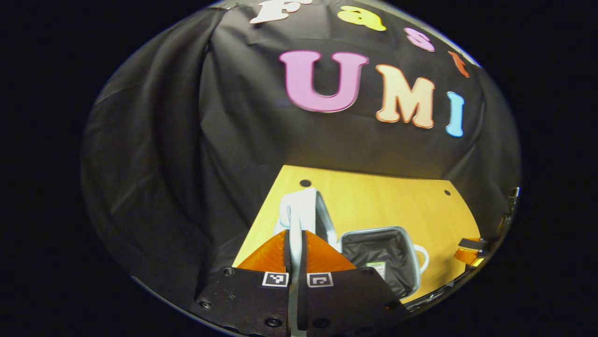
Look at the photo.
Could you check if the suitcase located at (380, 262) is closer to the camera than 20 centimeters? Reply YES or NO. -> NO
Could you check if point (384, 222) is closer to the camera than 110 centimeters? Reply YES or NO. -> YES
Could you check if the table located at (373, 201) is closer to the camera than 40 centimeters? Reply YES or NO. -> NO
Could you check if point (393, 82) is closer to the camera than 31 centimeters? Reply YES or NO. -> NO
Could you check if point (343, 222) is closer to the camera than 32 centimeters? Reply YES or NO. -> NO
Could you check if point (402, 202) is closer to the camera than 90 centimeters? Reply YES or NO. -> YES
